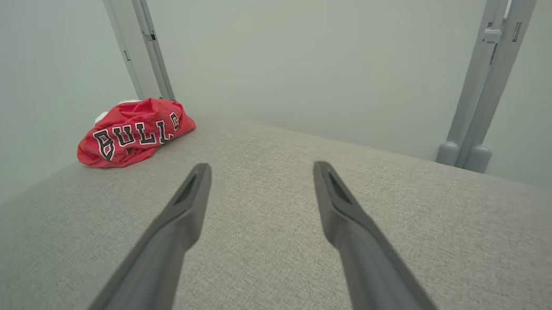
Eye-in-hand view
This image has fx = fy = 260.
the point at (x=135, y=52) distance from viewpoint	0.812 m
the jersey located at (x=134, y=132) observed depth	0.383 m
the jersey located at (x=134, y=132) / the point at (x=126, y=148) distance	0.028 m
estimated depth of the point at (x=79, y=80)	0.676 m
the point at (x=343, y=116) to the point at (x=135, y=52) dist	0.698 m
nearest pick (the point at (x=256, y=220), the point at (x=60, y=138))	The point at (x=256, y=220)
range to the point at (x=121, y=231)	0.273 m
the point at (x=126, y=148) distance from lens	0.380 m
